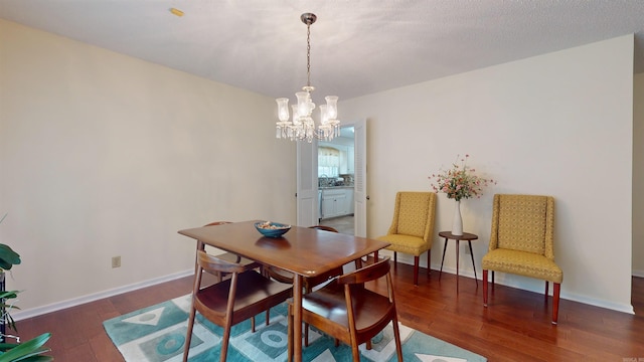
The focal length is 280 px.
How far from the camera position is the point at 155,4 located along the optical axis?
1976mm

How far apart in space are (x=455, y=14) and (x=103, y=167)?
336 centimetres

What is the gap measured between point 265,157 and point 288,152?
0.47 meters

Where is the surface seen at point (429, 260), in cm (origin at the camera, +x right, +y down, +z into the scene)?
(126, 94, 329)

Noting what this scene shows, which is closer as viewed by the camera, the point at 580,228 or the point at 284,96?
the point at 580,228

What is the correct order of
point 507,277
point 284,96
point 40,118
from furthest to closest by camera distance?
point 284,96, point 507,277, point 40,118

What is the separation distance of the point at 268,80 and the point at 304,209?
6.84ft

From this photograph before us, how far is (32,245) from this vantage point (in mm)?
2359

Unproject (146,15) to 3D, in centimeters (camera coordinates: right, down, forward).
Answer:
(-133, -125, 211)

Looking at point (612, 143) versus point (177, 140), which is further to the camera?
point (177, 140)

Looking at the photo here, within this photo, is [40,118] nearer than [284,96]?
Yes

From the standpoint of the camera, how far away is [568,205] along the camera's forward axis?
269 centimetres

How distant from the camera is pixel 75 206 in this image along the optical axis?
256 centimetres

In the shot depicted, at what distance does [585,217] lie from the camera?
2613 millimetres

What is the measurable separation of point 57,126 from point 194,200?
141 cm

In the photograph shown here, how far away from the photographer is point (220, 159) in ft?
11.9

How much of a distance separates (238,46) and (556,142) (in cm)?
318

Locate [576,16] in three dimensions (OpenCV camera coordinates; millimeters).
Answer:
(1915, -1240, 2105)

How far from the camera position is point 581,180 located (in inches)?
103

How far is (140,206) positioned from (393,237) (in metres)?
2.83

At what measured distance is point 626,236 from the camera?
243 centimetres

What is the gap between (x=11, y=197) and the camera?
2260 mm

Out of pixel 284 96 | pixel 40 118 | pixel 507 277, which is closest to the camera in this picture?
pixel 40 118
